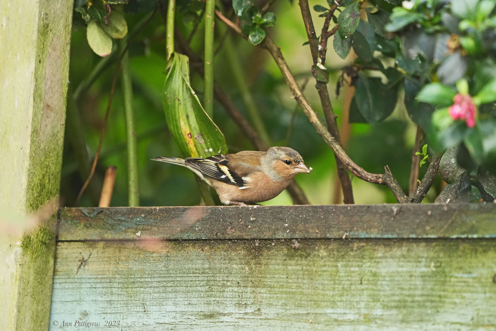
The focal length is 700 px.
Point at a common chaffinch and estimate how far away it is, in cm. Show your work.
Pixel: (246, 172)
Opposite edges: (152, 159), (310, 169)
Apparent span = sqrt((310 - 152)**2 + (169 - 159)**2) = 158 px
Physical span ~ 16.5 cm
Distance = focal length * physical span / apparent span = 700 * 16.5 / 158 = 73.1 cm
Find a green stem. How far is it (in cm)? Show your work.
Pixel: (129, 129)
Opposite edges: (123, 38), (135, 206)
Apparent span = sqrt((135 - 123)**2 + (206 - 38)**2) = 168 px
Physical span ~ 15.5 cm
Distance = focal length * physical span / apparent span = 700 * 15.5 / 168 = 64.6 cm
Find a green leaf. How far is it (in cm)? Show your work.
Pixel: (189, 114)
Opposite edges: (173, 54), (205, 157)
Apparent span = sqrt((205 - 173)**2 + (157 - 54)**2) = 108 px
Physical span ~ 9.2 cm
Distance = focal length * physical span / apparent span = 700 * 9.2 / 108 = 59.6 cm
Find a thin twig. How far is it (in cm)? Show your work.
Pixel: (109, 105)
Opposite edges: (76, 205), (155, 8)
Apparent span = sqrt((155 - 76)**2 + (205 - 8)**2) = 212 px
Physical span ~ 19.2 cm
Distance = focal length * physical span / apparent span = 700 * 19.2 / 212 = 63.4 cm
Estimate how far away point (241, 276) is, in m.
0.514
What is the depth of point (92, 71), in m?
0.749
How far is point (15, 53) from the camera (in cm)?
54.2
